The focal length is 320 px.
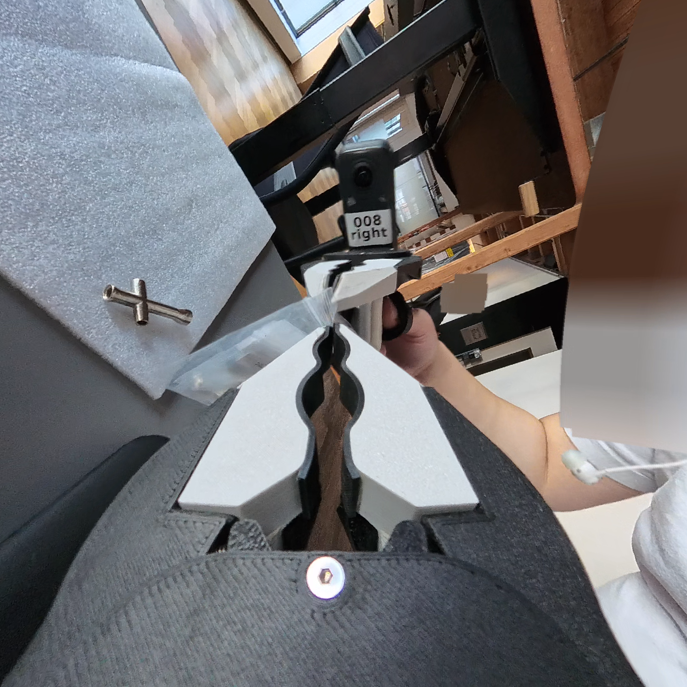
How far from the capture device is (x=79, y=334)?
0.139m

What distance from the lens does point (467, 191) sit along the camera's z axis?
134.7cm

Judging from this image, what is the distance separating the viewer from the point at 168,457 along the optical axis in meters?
0.073

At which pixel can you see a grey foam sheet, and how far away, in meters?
(59,141), 0.169 meters

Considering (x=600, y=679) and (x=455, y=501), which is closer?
(x=600, y=679)

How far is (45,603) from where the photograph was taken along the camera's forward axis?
8.6 cm

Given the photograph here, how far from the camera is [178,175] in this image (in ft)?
0.849

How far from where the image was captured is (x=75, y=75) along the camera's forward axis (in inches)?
7.81

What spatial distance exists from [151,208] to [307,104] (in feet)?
1.952

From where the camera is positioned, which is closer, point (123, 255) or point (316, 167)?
point (123, 255)

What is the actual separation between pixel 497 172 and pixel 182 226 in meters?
0.918

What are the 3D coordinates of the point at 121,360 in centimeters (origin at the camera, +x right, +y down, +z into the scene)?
(-10.8, 0.9, 15.2)

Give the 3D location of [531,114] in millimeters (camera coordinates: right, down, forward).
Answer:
(332, -403, 591)

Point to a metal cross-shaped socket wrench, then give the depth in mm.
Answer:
(147, 301), 170 mm

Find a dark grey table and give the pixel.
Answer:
[18,387]

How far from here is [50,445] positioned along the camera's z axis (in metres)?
0.116

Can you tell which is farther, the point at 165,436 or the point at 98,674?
the point at 165,436

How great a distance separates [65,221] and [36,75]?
0.092 m

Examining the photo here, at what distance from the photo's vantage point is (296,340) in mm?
142

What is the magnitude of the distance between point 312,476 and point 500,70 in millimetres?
756
